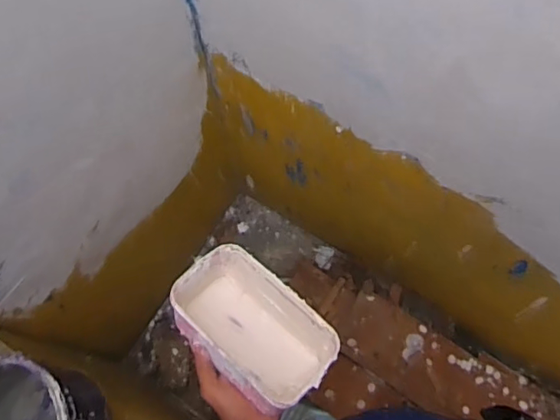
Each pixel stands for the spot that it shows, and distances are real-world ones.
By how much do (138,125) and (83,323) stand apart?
0.538 meters

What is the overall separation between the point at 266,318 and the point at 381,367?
3.004 feet

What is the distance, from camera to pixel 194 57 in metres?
1.026

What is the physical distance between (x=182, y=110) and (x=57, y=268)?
0.393 metres

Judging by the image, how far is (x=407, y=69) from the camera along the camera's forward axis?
73.1cm

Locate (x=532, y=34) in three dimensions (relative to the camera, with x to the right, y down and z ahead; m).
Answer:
(0.264, -0.183, 0.561)

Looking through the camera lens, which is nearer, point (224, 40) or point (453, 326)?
point (224, 40)

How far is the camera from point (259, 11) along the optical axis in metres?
0.837

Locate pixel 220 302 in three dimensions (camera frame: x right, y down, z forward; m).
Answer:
(-0.075, 0.116, 0.671)

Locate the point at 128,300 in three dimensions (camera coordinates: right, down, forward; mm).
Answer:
(-390, 231, 1364)

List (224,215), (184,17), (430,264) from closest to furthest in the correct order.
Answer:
(184,17)
(430,264)
(224,215)

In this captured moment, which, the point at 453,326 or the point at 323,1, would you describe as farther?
the point at 453,326

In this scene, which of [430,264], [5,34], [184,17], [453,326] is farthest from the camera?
[453,326]

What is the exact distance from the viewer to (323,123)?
1018 millimetres

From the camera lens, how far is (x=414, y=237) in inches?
49.44

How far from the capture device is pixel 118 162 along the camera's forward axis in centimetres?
97.6

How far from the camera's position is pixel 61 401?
2.082 feet

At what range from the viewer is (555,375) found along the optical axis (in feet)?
5.073

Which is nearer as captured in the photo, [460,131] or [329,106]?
[460,131]

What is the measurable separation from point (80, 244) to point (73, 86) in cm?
36.7

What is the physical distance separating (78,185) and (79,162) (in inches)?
1.97

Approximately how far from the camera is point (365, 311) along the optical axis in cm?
151.4

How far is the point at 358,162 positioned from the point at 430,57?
426mm
